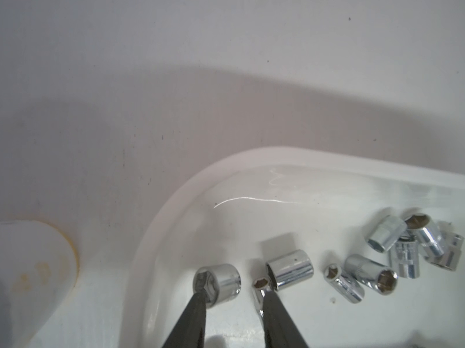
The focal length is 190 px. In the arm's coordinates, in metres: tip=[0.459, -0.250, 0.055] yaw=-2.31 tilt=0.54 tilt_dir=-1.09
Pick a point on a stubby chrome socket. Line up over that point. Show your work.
Stubby chrome socket: at (217, 284)
Spot straight below the gripper: (215, 279)
Offset right in the picture ≈ 0.001 m
Offset up in the picture ≈ -0.002 m
Picture right, in the arm's axes = (cos(yaw), sin(yaw)) = (cos(-2.31), sin(-2.31)) = (-0.674, -0.739)
Picture up, in the arm's axes = (-sin(yaw), cos(yaw)) = (0.739, -0.674)
Move = offset right · picture right + offset up · picture up = 0.001 · (-0.674, -0.739) + (-0.002) · (0.739, -0.674) = (-0.002, 0.001) m
New position = tip + move = (0.459, -0.250) + (-0.002, 0.001) = (0.457, -0.249) m
Distance to move = √((-0.002)² + 0.001²) = 0.002 m
Lined up before moving (within 0.02 m)? 0.002 < 0.02, so yes
